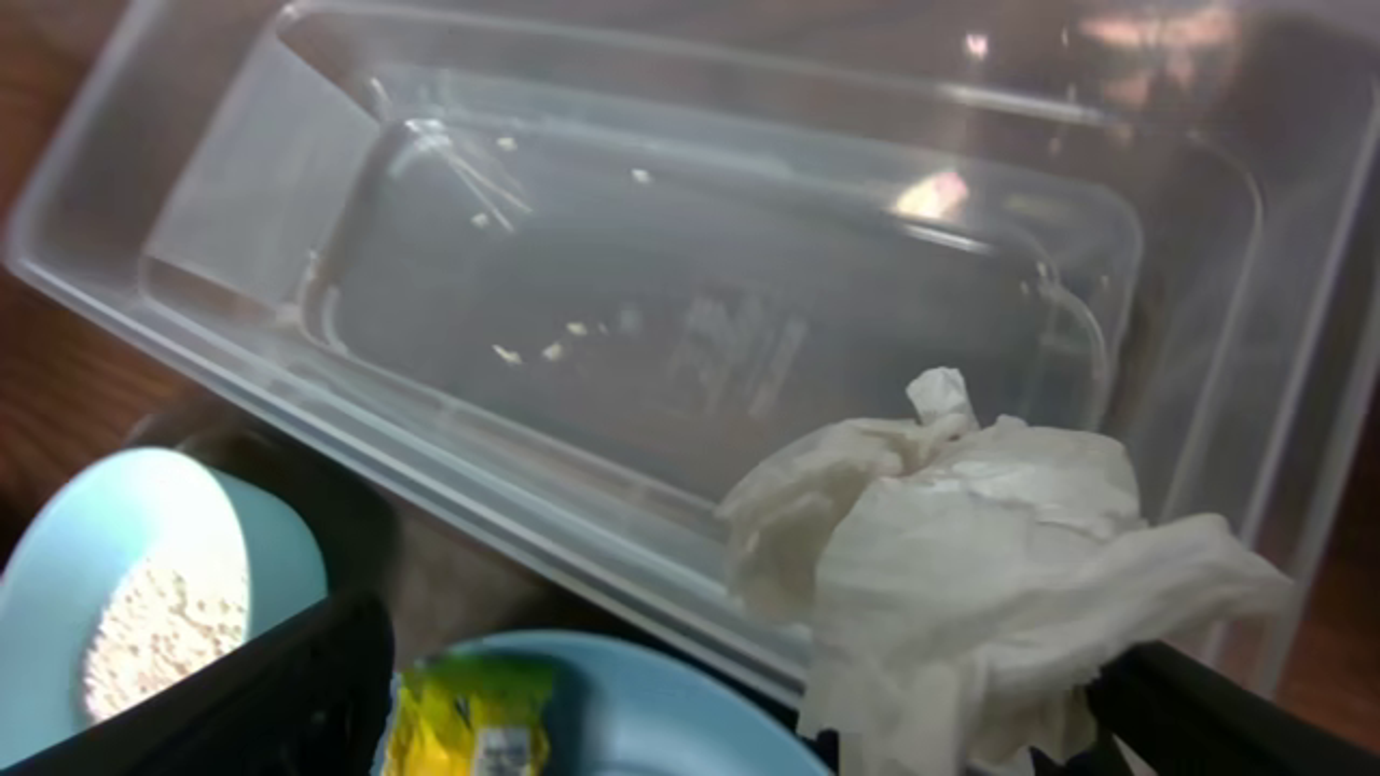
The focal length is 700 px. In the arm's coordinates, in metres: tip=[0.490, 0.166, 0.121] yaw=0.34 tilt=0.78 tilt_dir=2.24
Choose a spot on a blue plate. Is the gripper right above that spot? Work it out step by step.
Blue plate: pixel (643, 718)
Spot straight below the gripper: (816, 620)
Error right in the image ≈ -0.050 m
Error up in the image ≈ -0.027 m
Image right, in the arm's axes = (cos(yaw), sin(yaw)) = (cos(0.34), sin(0.34)) = (0.943, 0.333)
Image up, in the arm's axes = (-sin(yaw), cos(yaw)) = (-0.333, 0.943)
Move = error right × image right + error up × image up = -0.050 × (0.943, 0.333) + (-0.027) × (-0.333, 0.943) = (-0.038, -0.042) m
New position = tip + move = (0.490, 0.166) + (-0.038, -0.042) = (0.452, 0.124) m
Length of the move = √((-0.038)² + (-0.042)²) = 0.057 m
Lined up (within 0.02 m)? 0.057 ≥ 0.02, so no
